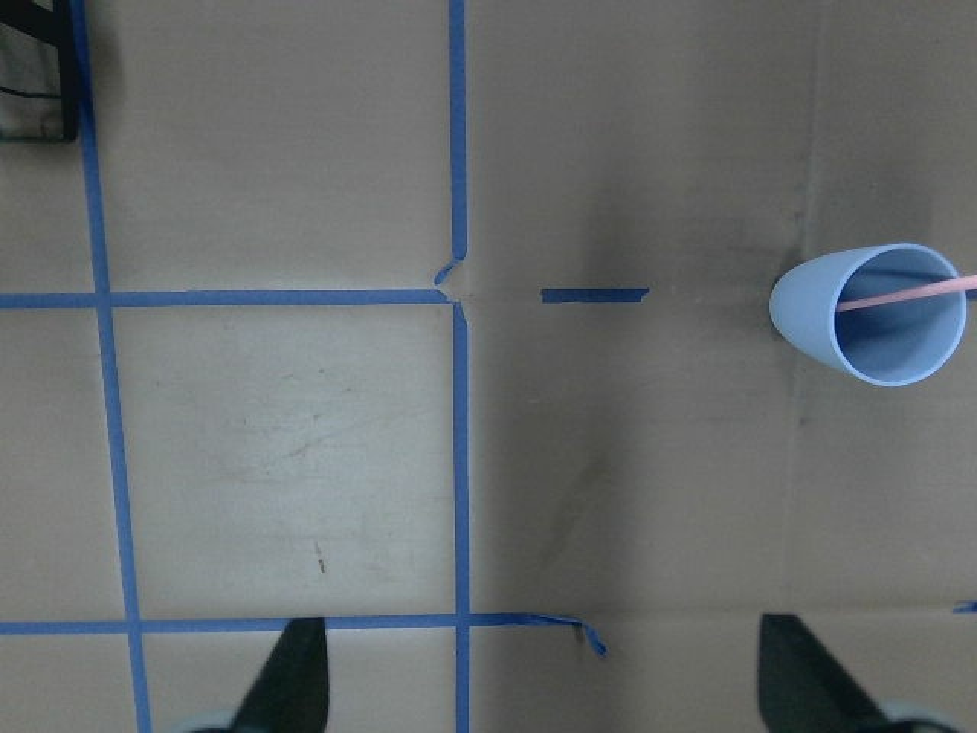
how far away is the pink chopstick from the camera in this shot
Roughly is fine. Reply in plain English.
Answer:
Relative to the camera, the pink chopstick sits at a depth of 40 cm.
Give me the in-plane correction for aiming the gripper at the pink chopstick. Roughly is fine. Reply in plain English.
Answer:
The in-plane displacement between the gripper axis and the pink chopstick amounts to 23 cm to the right and 7 cm up.
